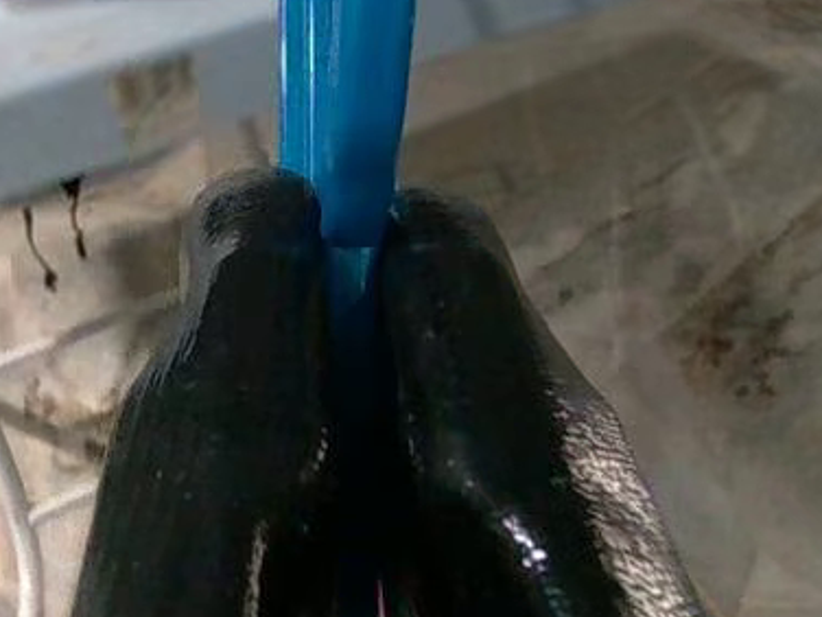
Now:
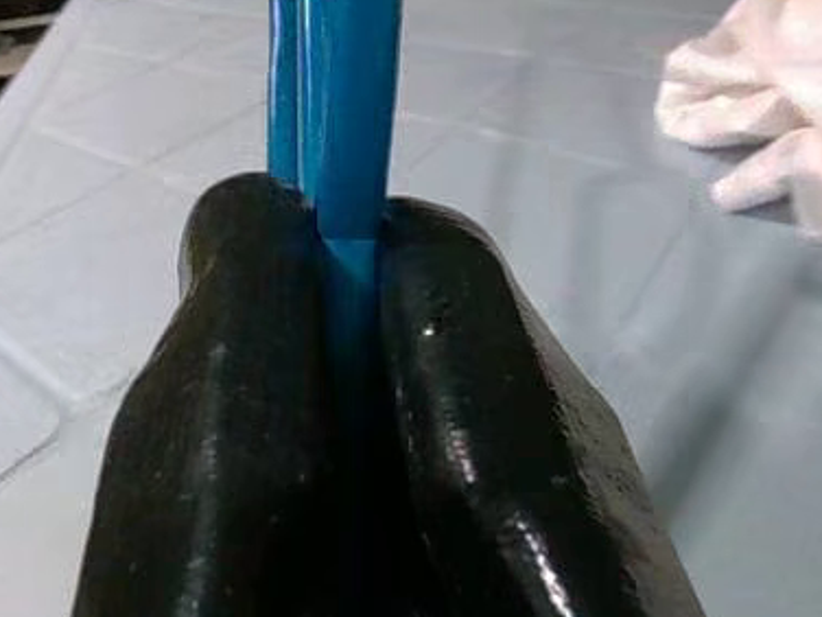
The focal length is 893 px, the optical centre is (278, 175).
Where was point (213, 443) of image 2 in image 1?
on the gripper
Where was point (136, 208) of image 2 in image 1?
out of view
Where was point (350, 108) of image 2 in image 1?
moved
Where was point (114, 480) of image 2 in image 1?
on the gripper
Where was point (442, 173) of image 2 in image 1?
out of view
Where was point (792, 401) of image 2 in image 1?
out of view
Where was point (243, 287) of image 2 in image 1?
on the gripper
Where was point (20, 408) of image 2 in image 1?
out of view
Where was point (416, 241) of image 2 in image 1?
on the gripper
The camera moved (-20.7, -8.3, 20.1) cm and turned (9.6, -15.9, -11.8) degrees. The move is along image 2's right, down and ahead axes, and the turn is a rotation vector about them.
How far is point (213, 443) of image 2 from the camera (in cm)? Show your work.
In image 1: it moves with the camera, so can't triangulate
Depth: about 5.9 cm
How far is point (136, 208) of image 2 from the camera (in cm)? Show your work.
In image 1: out of view, so can't triangulate
Depth: about 35.7 cm
